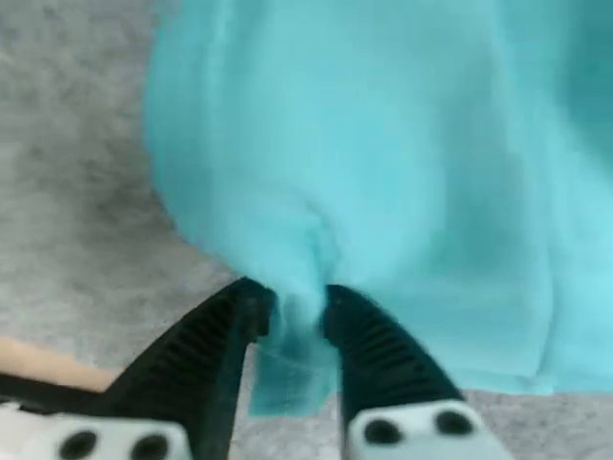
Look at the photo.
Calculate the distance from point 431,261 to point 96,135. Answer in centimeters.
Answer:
8.4
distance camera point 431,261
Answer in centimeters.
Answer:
11.4
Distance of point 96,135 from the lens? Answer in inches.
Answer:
3.5
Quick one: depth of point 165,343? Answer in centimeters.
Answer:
9.7
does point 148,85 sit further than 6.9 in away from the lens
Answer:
No.
